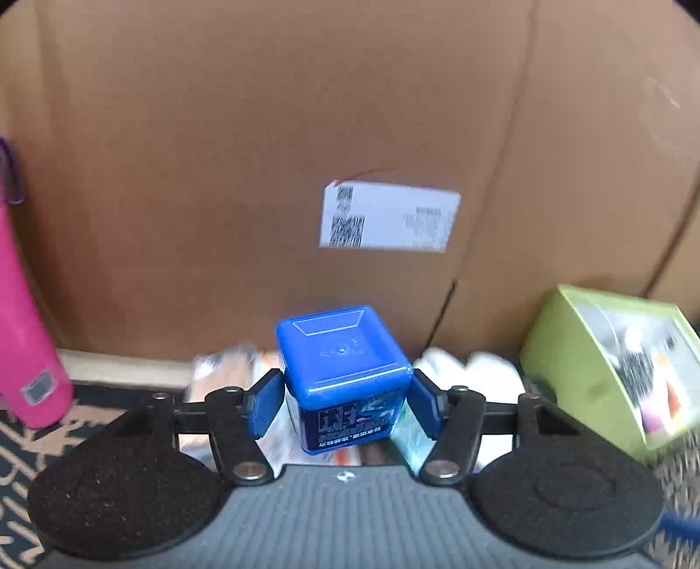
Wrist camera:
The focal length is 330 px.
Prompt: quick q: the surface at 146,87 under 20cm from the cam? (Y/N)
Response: Y

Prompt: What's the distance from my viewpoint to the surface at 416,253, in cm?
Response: about 19.9cm

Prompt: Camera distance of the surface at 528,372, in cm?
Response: about 27.3cm

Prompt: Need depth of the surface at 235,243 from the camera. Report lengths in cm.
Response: about 17.8cm

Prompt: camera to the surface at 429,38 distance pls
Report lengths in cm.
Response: about 11.7cm

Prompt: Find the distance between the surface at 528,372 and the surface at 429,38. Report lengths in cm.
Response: about 28.5cm

